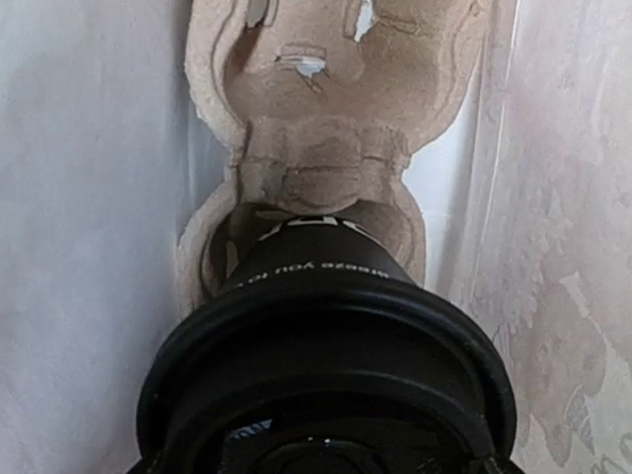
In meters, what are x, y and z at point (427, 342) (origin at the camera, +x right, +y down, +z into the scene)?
(0.021, 0.020, 0.081)

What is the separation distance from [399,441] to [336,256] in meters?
0.042

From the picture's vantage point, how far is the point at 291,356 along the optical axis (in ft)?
0.238

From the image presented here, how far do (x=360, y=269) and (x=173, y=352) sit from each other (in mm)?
39

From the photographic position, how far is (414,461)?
2.99 inches

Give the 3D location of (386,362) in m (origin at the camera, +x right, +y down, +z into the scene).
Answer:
(0.012, 0.021, 0.072)

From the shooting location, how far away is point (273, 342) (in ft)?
0.252

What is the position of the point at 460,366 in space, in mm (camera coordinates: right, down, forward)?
(28, 25, 83)

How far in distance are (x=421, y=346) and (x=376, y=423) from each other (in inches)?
0.63

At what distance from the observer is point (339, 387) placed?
0.229 ft

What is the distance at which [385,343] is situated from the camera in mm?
76

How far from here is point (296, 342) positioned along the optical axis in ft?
0.247

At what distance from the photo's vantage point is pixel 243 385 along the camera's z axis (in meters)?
0.070

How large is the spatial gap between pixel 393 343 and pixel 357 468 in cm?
2.5

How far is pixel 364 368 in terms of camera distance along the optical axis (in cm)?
7.0

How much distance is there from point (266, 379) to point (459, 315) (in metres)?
0.039

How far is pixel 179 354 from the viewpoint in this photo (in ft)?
0.268
